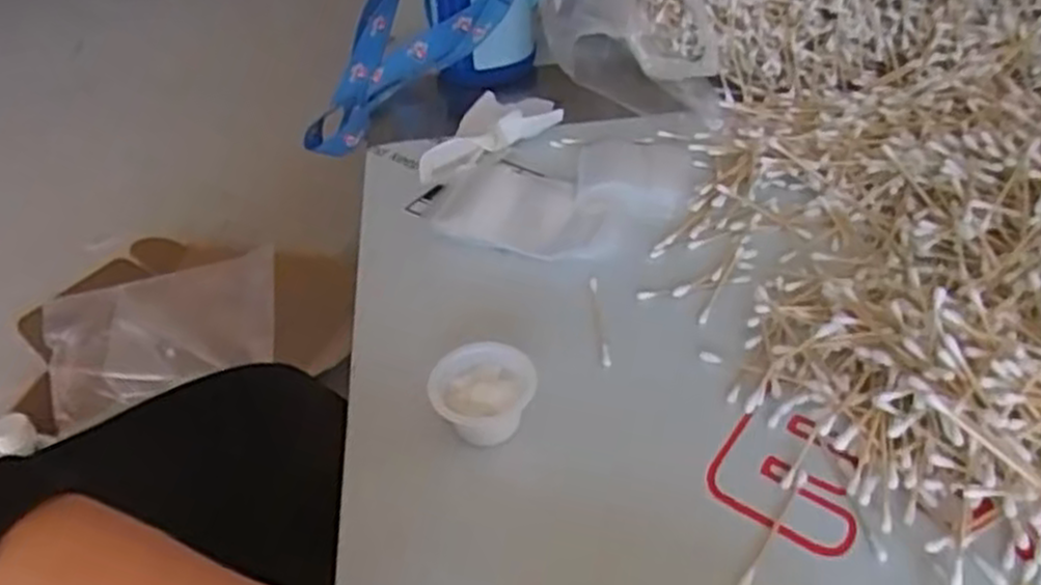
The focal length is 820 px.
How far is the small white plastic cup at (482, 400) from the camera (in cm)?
43.1
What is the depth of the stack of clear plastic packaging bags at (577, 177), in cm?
60.8
